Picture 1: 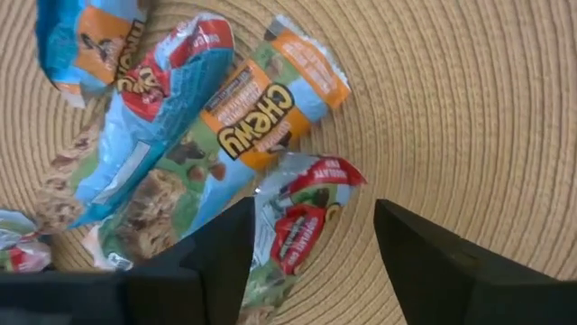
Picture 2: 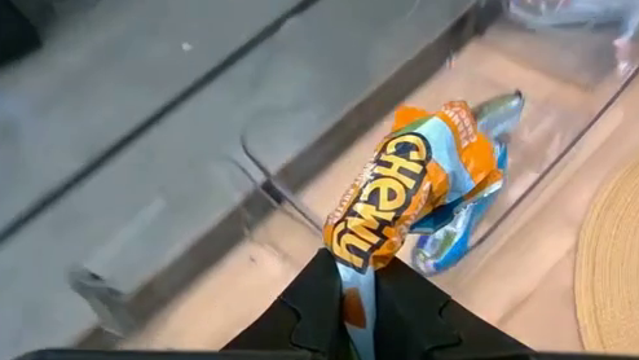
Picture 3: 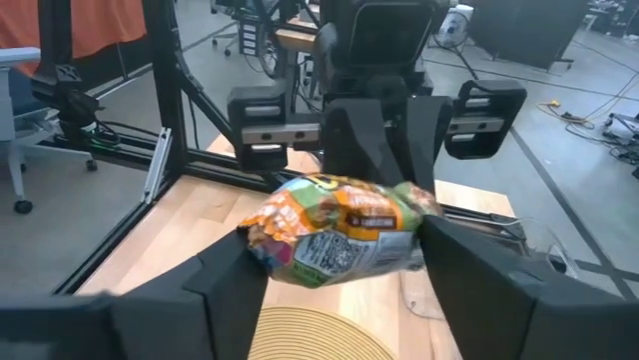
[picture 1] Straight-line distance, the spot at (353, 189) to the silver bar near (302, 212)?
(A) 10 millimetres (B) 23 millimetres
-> B
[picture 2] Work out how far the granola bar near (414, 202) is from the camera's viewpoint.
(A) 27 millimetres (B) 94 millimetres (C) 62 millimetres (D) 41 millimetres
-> B
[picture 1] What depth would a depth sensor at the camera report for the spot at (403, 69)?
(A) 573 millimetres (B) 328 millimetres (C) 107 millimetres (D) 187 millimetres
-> C
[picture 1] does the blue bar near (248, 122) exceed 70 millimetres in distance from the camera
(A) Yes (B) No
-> A
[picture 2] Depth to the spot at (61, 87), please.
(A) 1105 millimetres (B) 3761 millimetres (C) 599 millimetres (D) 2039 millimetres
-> D
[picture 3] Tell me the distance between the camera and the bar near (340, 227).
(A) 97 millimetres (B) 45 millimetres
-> A
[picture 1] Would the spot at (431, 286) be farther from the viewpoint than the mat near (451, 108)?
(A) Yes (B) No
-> B
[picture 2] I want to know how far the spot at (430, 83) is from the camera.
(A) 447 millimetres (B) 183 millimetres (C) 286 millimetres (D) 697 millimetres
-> A
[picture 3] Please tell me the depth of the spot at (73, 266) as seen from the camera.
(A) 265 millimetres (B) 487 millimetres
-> B
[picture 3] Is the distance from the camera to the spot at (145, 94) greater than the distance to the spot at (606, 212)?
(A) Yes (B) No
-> A
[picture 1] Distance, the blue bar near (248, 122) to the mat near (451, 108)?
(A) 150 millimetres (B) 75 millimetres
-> B
